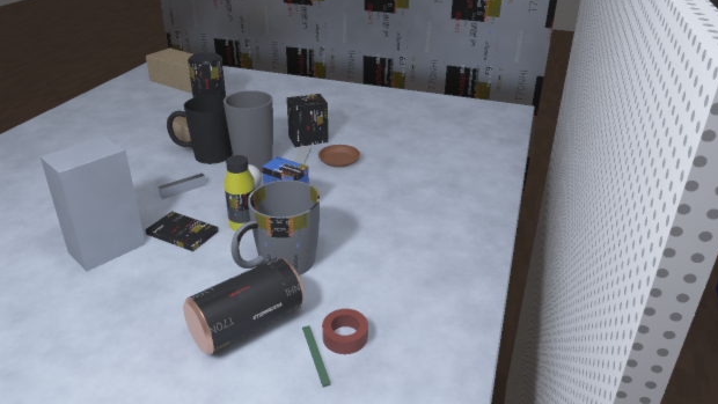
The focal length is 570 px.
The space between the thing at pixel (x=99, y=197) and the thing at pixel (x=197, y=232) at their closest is 1.2 cm.
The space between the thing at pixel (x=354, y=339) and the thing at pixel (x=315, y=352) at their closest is 0.9 cm.
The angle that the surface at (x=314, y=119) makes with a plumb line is 0°.
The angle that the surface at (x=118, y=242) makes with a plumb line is 0°.
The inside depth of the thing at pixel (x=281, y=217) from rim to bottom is 9.7 cm.
